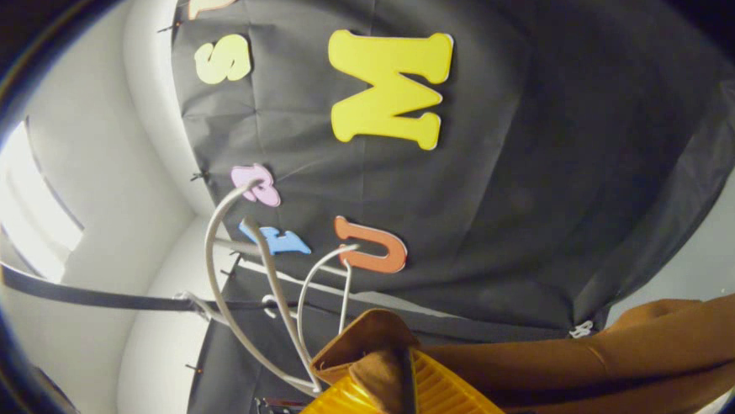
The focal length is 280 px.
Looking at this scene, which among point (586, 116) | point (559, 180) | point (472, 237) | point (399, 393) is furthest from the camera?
point (472, 237)

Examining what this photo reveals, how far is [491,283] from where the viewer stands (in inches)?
33.15

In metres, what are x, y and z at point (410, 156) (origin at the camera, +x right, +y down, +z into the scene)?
(0.112, -0.153, 0.697)

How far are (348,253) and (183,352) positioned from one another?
4.667ft

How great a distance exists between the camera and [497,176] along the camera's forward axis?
0.653 meters

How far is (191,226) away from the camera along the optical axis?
1.911 metres

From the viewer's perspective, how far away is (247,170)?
883mm

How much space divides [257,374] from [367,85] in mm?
1323

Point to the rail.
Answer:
(97, 297)

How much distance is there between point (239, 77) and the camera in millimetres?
669

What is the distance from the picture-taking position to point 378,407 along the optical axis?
0.250ft

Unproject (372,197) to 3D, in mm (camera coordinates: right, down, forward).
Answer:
(16, -33, 808)

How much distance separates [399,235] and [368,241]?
4.51 inches

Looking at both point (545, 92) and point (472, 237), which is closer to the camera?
point (545, 92)

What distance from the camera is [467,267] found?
83.2cm

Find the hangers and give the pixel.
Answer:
(271, 314)

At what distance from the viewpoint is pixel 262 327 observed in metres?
1.084

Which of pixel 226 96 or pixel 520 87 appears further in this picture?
pixel 226 96

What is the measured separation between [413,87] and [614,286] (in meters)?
1.028
